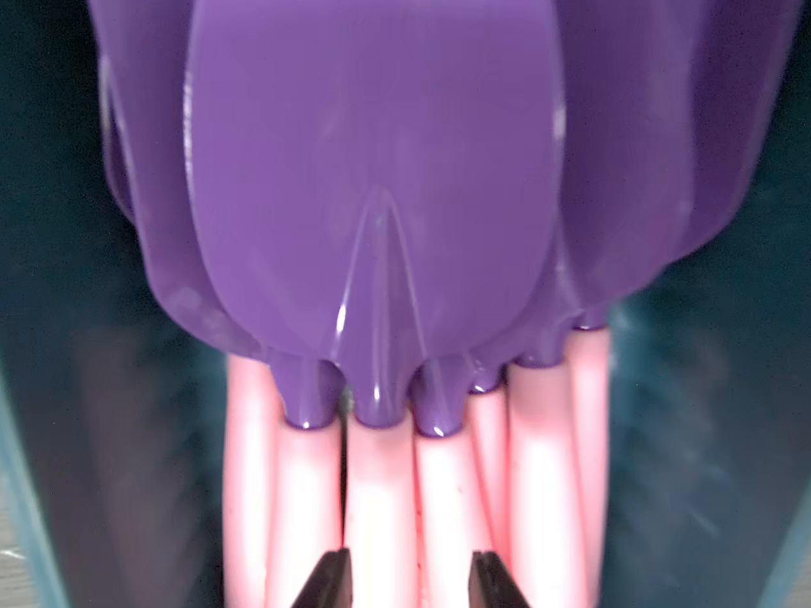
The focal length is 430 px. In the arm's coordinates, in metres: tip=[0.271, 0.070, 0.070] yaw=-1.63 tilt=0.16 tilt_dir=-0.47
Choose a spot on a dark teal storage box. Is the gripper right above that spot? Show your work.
Dark teal storage box: pixel (752, 342)
Going straight down, the gripper lands at: (416, 498)
Offset right in the picture ≈ 0.084 m
Offset up in the picture ≈ 0.040 m
Picture right, in the arm's axes = (cos(yaw), sin(yaw)) = (cos(-1.63), sin(-1.63)) = (-0.059, -0.998)
Picture up, in the arm's axes = (-sin(yaw), cos(yaw)) = (0.998, -0.059)
Move = offset right · picture right + offset up · picture up = 0.084 · (-0.059, -0.998) + 0.040 · (0.998, -0.059) = (0.035, -0.086) m
Target = tip + move = (0.271, 0.070) + (0.035, -0.086) = (0.306, -0.016) m
Distance to move = √(0.035² + (-0.086)²) = 0.093 m
Lined up (within 0.02 m)? 0.093 ≥ 0.02, so no
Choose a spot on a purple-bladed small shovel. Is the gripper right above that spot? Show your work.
Purple-bladed small shovel: pixel (374, 55)
Going straight down, the gripper lands at: (416, 498)
Offset right in the picture ≈ -0.009 m
Offset up in the picture ≈ 0.094 m
Picture right, in the arm's axes = (cos(yaw), sin(yaw)) = (cos(-1.63), sin(-1.63)) = (-0.059, -0.998)
Picture up, in the arm's axes = (-sin(yaw), cos(yaw)) = (0.998, -0.059)
Move = offset right · picture right + offset up · picture up = -0.009 · (-0.059, -0.998) + 0.094 · (0.998, -0.059) = (0.094, 0.003) m
Target = tip + move = (0.271, 0.070) + (0.094, 0.003) = (0.365, 0.073) m
Distance to move = √(0.094² + 0.003²) = 0.094 m
Lined up (within 0.02 m)? 0.094 ≥ 0.02, so no
